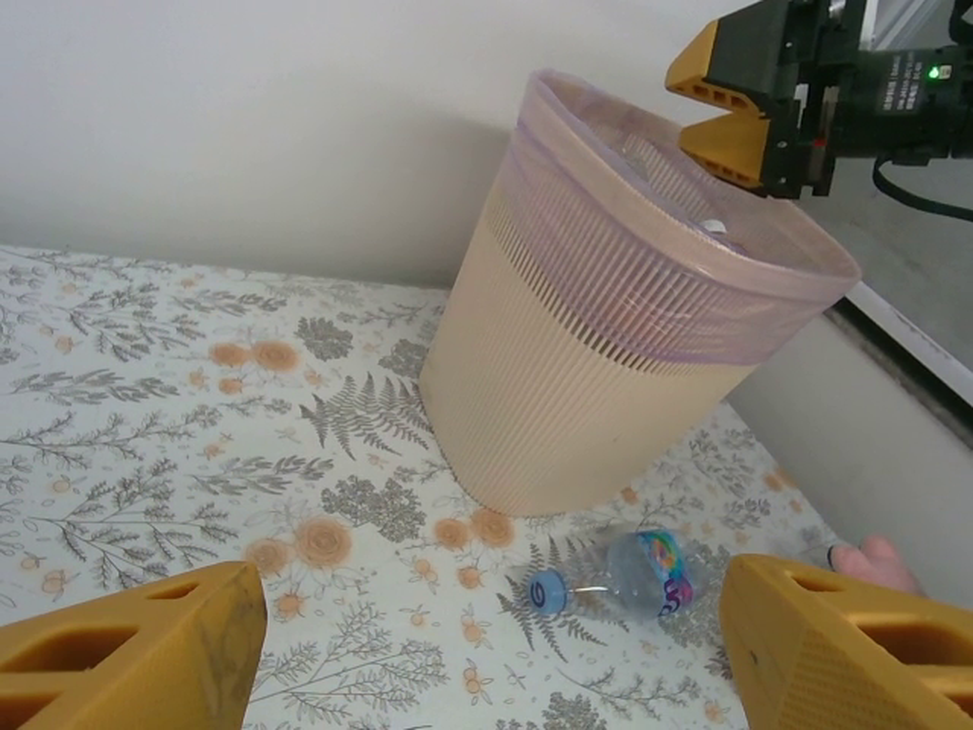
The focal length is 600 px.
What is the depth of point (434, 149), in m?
0.667
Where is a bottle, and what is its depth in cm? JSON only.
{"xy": [640, 577], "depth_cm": 48.7}
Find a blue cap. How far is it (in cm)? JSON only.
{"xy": [545, 592], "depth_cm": 44.8}
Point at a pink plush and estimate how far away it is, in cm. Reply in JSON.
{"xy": [876, 563], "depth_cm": 58.4}
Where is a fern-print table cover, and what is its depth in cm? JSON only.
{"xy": [201, 417], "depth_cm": 47.3}
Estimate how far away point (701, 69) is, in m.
0.324
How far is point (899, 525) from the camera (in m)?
0.788
